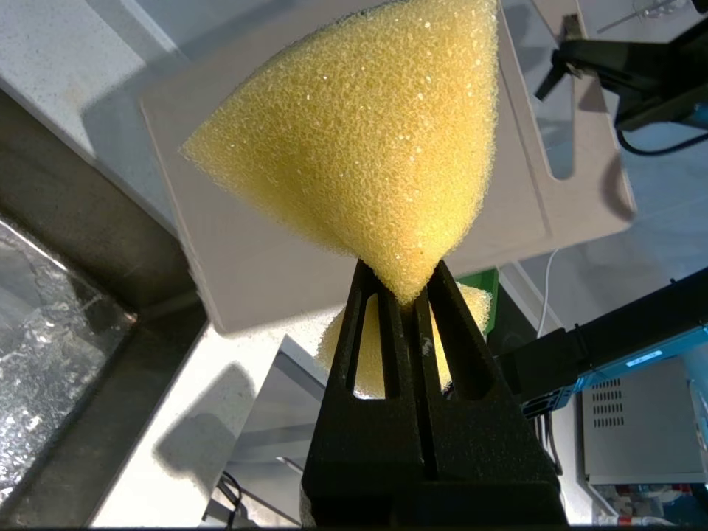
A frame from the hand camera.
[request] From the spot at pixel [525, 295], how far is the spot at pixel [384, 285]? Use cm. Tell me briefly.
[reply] Around 124cm, point to point.
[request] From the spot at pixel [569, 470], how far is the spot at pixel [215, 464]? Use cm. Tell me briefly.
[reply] Around 102cm, point to point.
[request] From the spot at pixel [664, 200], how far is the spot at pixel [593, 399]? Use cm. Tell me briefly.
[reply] Around 60cm, point to point.
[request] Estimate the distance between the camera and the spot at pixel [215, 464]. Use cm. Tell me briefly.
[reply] 52cm.
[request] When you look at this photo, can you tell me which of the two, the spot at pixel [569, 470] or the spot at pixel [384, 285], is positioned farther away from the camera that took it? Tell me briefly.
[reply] the spot at pixel [569, 470]
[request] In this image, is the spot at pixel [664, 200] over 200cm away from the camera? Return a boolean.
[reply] False
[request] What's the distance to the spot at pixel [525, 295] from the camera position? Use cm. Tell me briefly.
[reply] 127cm.
